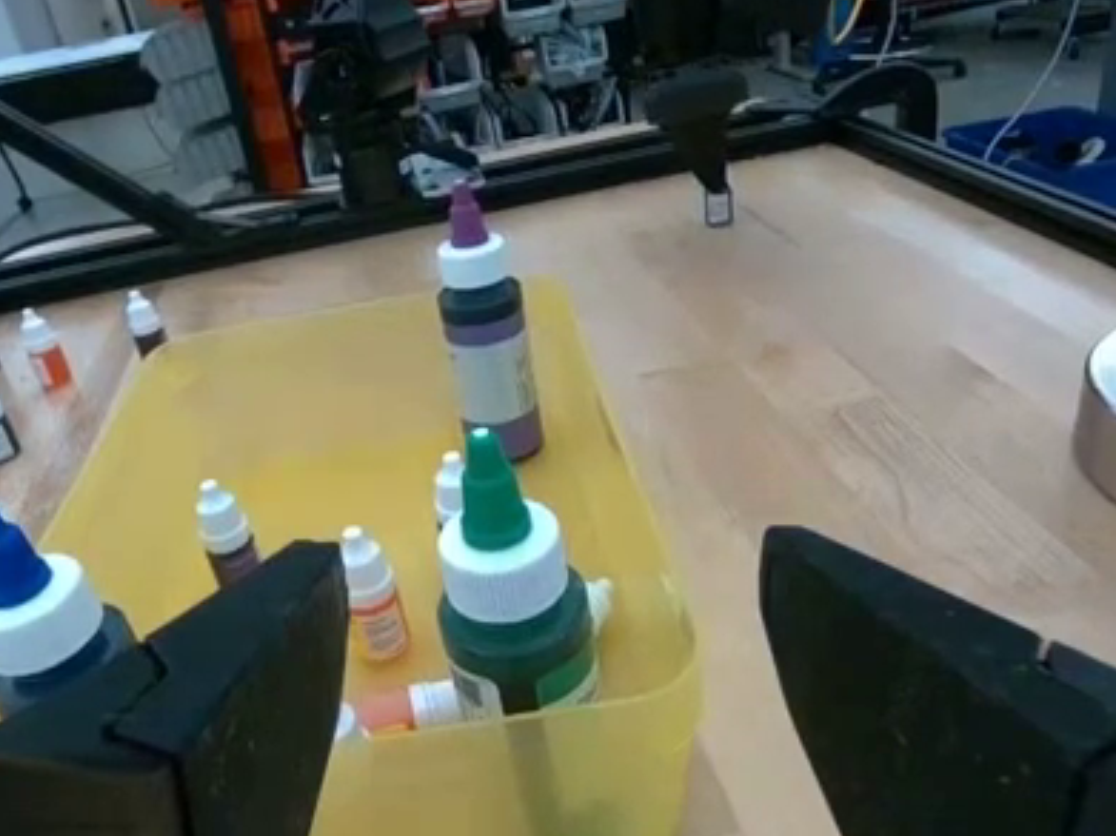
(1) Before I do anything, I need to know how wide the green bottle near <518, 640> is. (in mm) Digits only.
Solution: 26
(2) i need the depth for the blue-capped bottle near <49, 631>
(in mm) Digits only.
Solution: 209
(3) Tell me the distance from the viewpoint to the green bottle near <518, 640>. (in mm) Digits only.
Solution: 197
